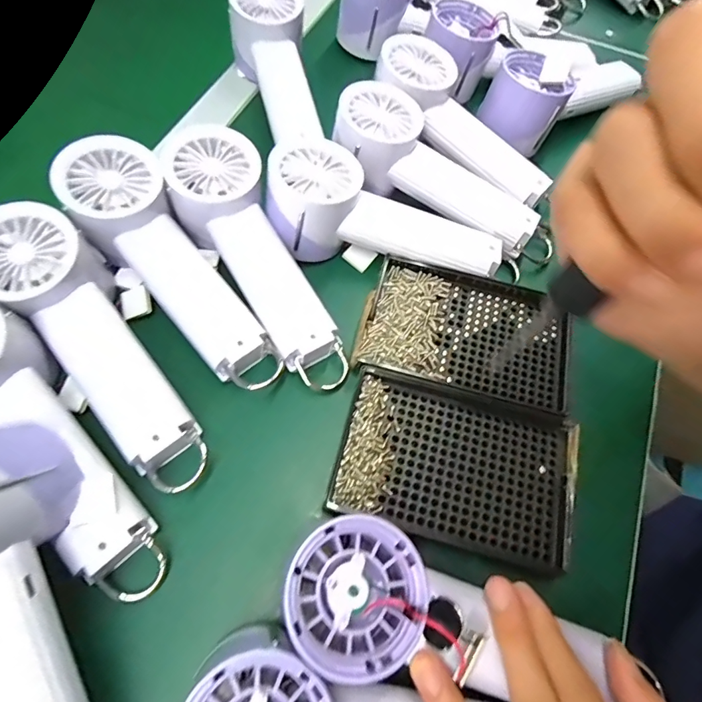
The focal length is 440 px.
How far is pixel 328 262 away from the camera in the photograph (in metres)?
0.33

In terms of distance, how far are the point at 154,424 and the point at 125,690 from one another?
0.13 meters

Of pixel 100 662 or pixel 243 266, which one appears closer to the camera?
pixel 100 662

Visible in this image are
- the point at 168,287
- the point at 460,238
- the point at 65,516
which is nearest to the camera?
the point at 65,516

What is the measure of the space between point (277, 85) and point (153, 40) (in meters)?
0.80

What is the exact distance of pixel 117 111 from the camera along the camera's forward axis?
0.97 m

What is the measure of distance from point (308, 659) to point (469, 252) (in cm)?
26.1

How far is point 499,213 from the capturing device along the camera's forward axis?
1.098 feet

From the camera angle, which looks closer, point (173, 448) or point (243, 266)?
point (173, 448)

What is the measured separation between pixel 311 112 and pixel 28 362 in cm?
28.2

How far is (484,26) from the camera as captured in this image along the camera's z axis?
1.275ft

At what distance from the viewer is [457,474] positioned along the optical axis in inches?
10.30

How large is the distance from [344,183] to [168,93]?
95.4 centimetres

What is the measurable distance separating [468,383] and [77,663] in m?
0.25

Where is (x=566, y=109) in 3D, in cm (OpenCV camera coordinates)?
(18.9, -21.2, 38.1)

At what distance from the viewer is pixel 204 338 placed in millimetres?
281

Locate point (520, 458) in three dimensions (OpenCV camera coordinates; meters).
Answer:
(0.105, 0.067, 0.269)

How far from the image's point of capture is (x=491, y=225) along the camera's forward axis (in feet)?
1.09

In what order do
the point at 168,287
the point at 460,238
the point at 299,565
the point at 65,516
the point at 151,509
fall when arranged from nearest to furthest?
1. the point at 299,565
2. the point at 65,516
3. the point at 151,509
4. the point at 168,287
5. the point at 460,238

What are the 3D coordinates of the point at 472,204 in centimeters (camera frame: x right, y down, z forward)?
(9.4, -11.3, 33.5)

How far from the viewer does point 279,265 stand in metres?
0.30

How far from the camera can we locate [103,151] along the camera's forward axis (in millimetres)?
285
